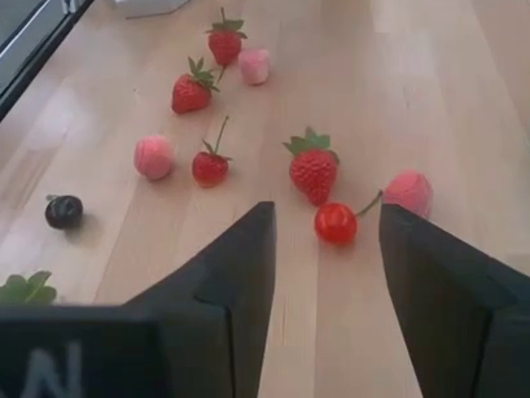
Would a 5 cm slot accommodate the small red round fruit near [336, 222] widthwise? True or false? true
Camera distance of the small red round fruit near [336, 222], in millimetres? 246 mm
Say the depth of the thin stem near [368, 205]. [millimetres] 274 mm
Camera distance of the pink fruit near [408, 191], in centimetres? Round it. 25 cm
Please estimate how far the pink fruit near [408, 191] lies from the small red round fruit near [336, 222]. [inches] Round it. 2 in
